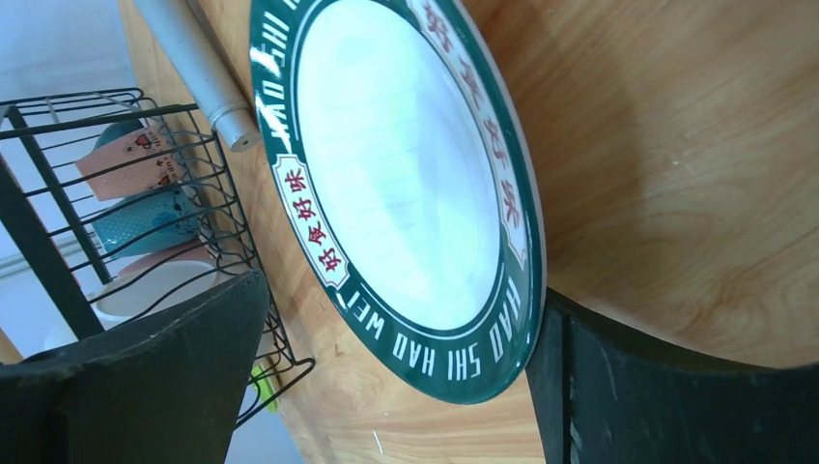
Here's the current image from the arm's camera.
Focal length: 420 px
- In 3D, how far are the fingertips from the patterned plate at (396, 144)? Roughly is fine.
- 6 centimetres
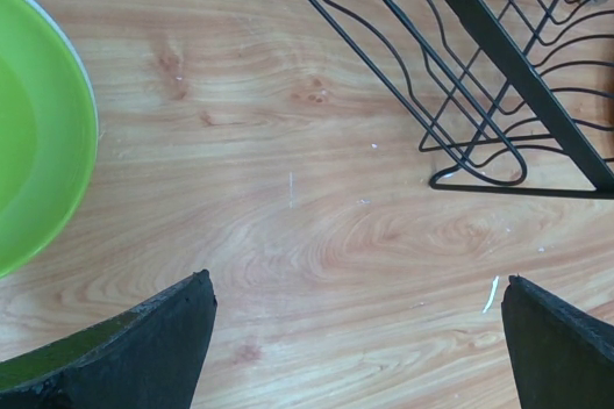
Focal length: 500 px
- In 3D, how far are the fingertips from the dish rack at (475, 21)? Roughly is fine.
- 12 centimetres
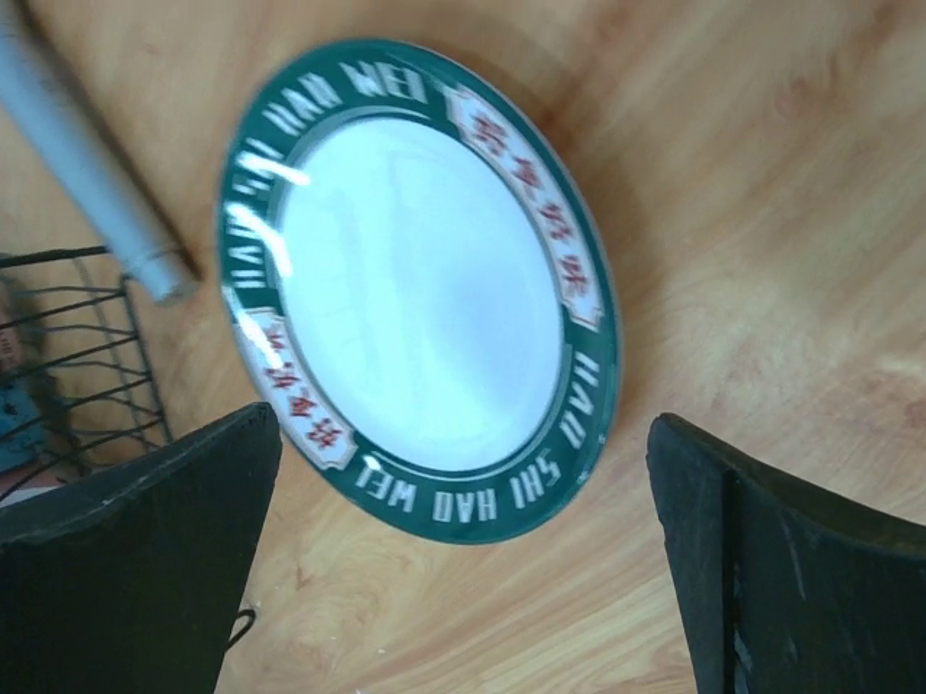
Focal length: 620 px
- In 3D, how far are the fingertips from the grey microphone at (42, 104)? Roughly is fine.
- 33 centimetres
